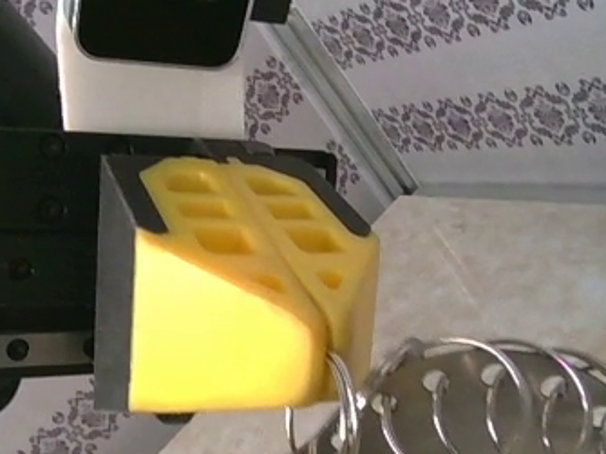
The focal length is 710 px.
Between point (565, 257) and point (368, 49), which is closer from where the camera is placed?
point (565, 257)

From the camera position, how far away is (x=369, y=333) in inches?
5.29

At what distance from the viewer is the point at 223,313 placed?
0.387 ft

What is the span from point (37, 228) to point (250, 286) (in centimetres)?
7.6

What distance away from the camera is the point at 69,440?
78.5 cm

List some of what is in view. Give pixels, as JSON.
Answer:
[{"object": "keyring", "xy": [529, 409]}]

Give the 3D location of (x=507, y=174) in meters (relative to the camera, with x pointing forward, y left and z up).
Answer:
(0.823, -0.222, 0.057)

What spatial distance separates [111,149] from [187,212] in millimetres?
44

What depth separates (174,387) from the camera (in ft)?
0.40

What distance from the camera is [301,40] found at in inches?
34.66

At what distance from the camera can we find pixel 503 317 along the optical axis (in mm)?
642

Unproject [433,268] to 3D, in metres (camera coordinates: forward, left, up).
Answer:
(0.761, -0.132, -0.044)

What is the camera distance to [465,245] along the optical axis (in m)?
0.77

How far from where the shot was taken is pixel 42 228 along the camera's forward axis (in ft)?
0.55

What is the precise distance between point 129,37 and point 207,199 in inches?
2.11

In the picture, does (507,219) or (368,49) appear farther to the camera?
(368,49)

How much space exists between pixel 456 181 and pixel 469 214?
0.10m

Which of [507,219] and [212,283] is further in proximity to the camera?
[507,219]
